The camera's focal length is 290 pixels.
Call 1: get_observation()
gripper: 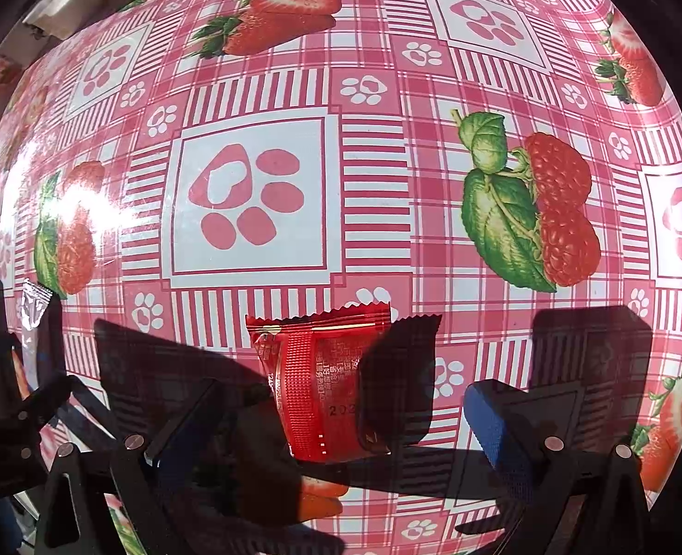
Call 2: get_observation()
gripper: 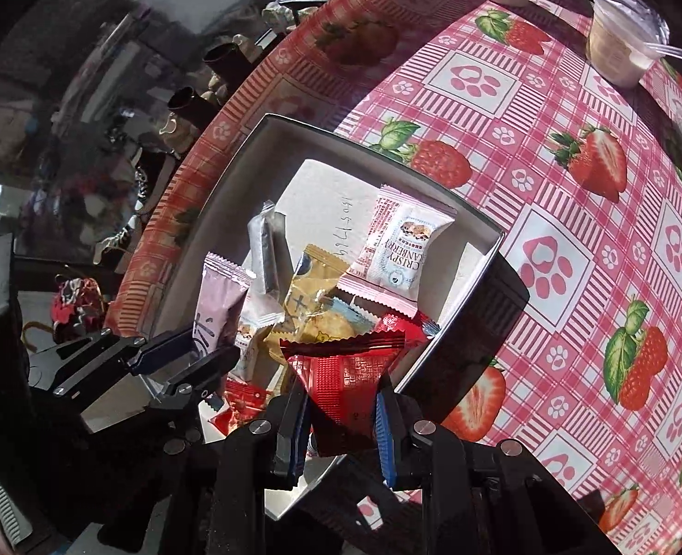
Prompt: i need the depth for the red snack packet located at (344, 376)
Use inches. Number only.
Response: 4

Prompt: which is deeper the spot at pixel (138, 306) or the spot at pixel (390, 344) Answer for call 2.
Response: spot at pixel (138, 306)

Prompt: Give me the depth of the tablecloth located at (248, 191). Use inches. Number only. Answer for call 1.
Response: 4

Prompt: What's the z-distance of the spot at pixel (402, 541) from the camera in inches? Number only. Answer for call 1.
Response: 4

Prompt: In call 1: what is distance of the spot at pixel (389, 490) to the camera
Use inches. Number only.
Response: 4

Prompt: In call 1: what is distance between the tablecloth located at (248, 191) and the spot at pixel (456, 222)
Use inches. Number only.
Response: 3

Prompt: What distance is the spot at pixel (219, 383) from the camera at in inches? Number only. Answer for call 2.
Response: 5

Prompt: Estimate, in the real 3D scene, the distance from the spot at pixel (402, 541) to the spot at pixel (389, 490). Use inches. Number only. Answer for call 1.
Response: 2

